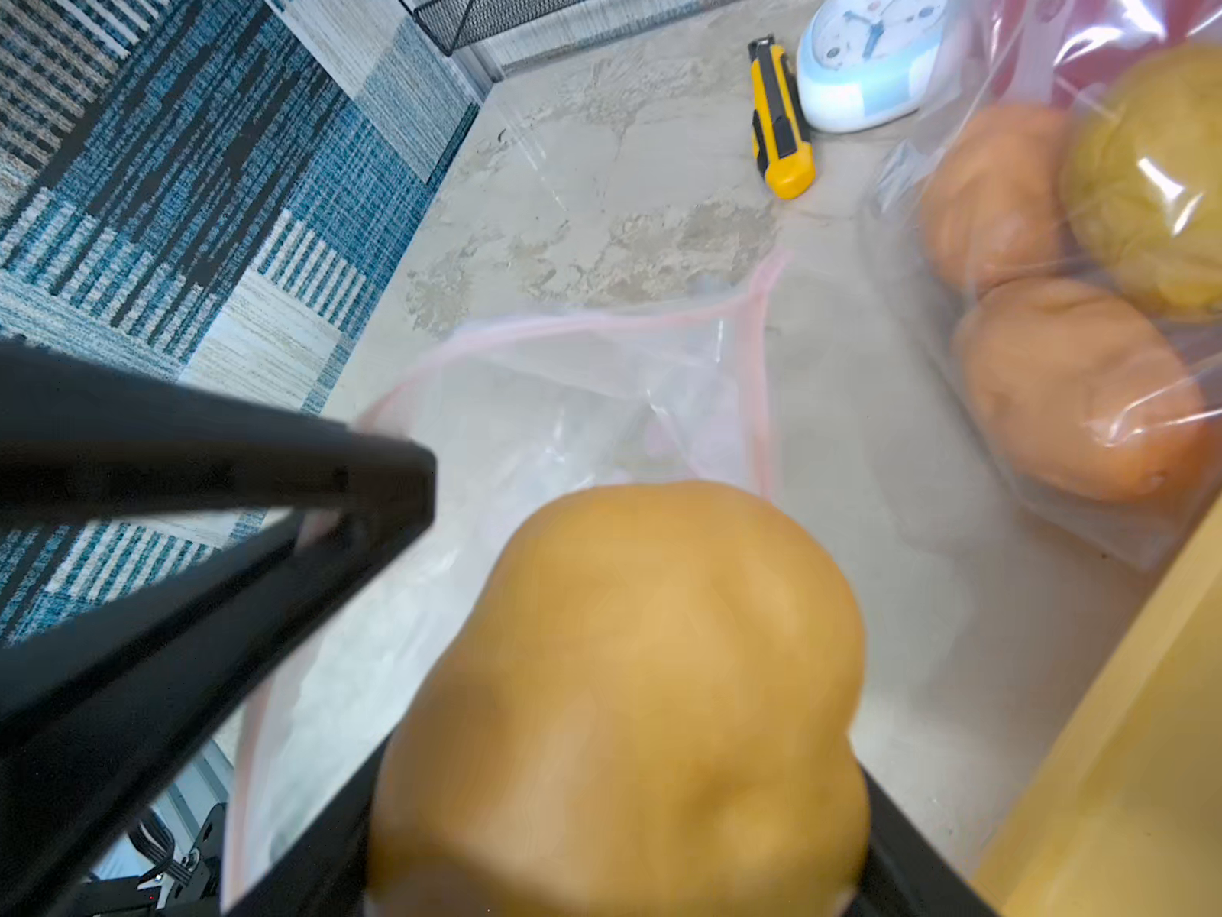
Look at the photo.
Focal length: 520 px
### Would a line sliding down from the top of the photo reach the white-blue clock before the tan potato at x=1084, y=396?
yes

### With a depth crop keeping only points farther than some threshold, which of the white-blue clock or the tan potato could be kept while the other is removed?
the white-blue clock

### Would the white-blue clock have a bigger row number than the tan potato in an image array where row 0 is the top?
no

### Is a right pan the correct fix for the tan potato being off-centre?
yes

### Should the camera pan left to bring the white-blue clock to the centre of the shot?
no

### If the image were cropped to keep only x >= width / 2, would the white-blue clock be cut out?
no

